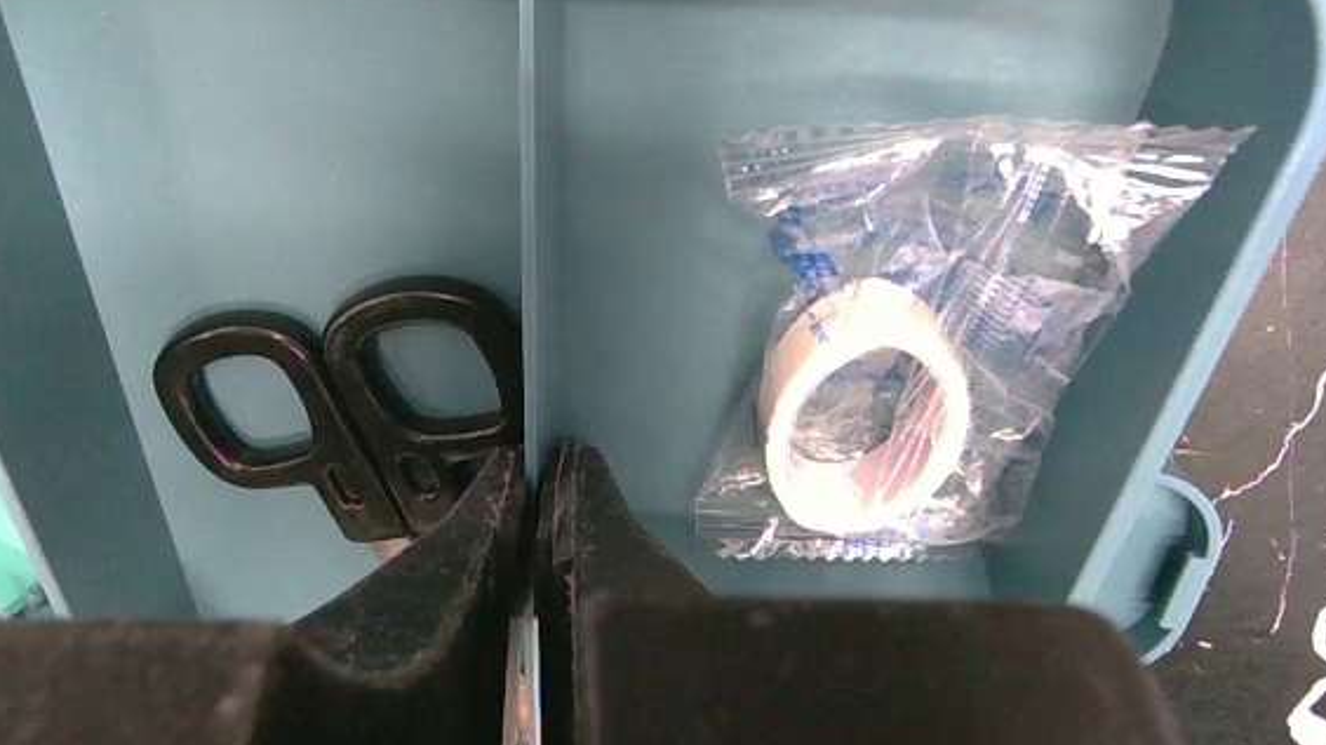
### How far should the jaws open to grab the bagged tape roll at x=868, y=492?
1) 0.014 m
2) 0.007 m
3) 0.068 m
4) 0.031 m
4) 0.031 m

